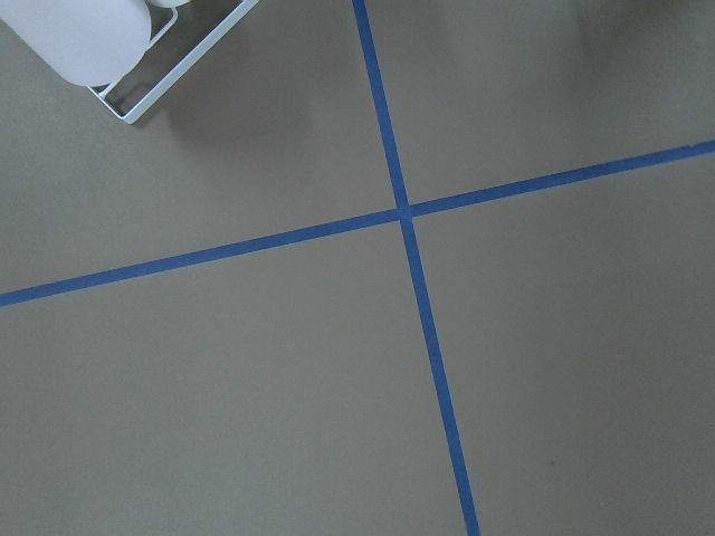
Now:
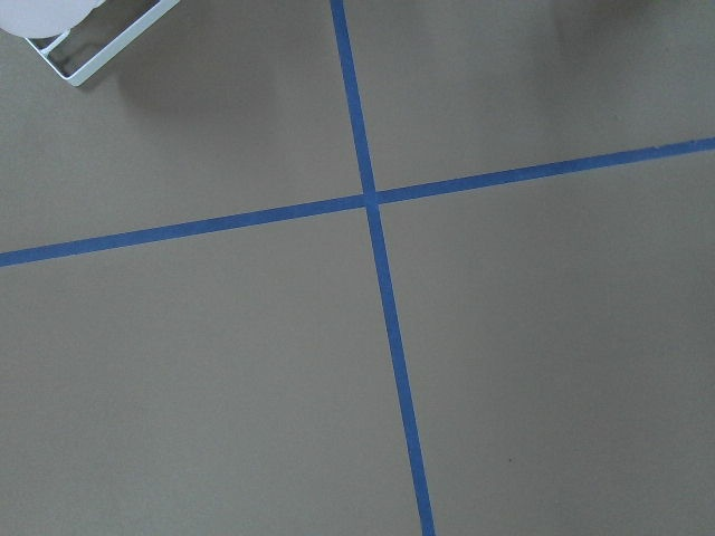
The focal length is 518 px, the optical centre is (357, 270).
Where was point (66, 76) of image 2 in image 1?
[121, 115]
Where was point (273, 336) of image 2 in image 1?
[317, 347]
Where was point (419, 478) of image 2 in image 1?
[462, 481]
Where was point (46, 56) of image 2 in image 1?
[103, 98]
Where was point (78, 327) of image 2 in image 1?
[140, 343]
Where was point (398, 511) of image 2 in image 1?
[443, 513]
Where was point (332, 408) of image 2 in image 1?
[375, 413]
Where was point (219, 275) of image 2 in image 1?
[265, 290]
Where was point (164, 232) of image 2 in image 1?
[214, 253]
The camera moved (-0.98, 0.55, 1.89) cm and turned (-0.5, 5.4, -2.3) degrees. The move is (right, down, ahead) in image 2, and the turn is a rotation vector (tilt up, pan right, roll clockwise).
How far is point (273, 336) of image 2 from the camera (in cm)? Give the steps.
Same point in image 1: (317, 347)
Lens distortion: small
Without the rotation = (317, 347) rotated by (0.5, -5.4, 2.3) degrees = (264, 341)
Disparity in x = 264 − 273 = -9 px, too small to triangulate
Depth ≈ 40.2 cm
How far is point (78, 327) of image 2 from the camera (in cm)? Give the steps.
Same point in image 1: (140, 343)
Lens distortion: small
Without the rotation = (140, 343) rotated by (0.5, -5.4, 2.3) degrees = (78, 331)
Disparity in y = 331 − 327 = 4 px, too small to triangulate
Depth ≈ 39.4 cm
